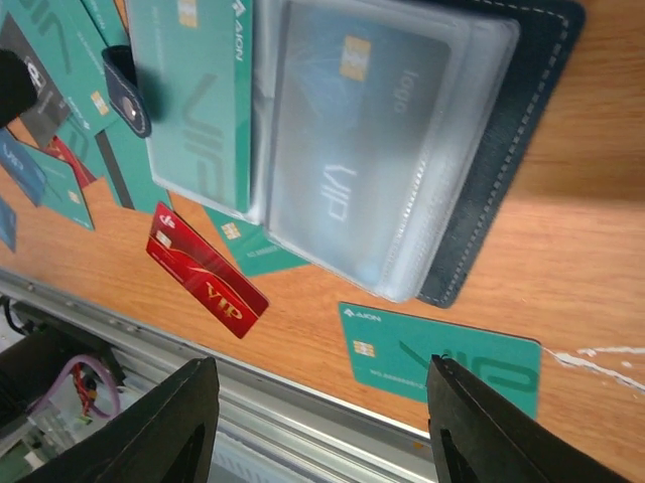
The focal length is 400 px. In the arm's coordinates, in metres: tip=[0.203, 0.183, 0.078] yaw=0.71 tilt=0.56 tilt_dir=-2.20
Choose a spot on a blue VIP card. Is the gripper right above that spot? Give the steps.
Blue VIP card: pixel (21, 166)
Spot straight below the gripper: (407, 263)
Error right in the picture: about -0.302 m
Error up in the picture: about -0.032 m, after correcting for the viewing angle (in raw pixels, the point is above the landing spot)
Picture right, in the arm's axes = (cos(yaw), sin(yaw)) = (cos(0.71), sin(0.71)) = (0.758, 0.652)
Picture up, in the arm's axes = (-sin(yaw), cos(yaw)) = (-0.652, 0.758)
Move = error right * picture right + error up * picture up = -0.302 * (0.758, 0.652) + (-0.032) * (-0.652, 0.758) = (-0.208, -0.221) m
New position = tip + move = (0.203, 0.183) + (-0.208, -0.221) = (-0.005, -0.038) m
Distance to move = sqrt((-0.208)^2 + (-0.221)^2) = 0.303 m
Lined up (within 0.02 m)? 0.303 >= 0.02, so no
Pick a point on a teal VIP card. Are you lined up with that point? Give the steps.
Teal VIP card: pixel (393, 346)
Spot straight below the gripper: (407, 263)
Error right in the picture: about -0.006 m
Error up in the picture: about -0.061 m
Picture right, in the arm's axes = (cos(yaw), sin(yaw)) = (cos(0.71), sin(0.71)) = (0.758, 0.652)
Picture up, in the arm's axes = (-sin(yaw), cos(yaw)) = (-0.652, 0.758)
Move = error right * picture right + error up * picture up = -0.006 * (0.758, 0.652) + (-0.061) * (-0.652, 0.758) = (0.035, -0.050) m
New position = tip + move = (0.203, 0.183) + (0.035, -0.050) = (0.238, 0.133) m
Distance to move = sqrt(0.035^2 + (-0.050)^2) = 0.061 m
Lined up (within 0.02 m)? 0.061 >= 0.02, so no
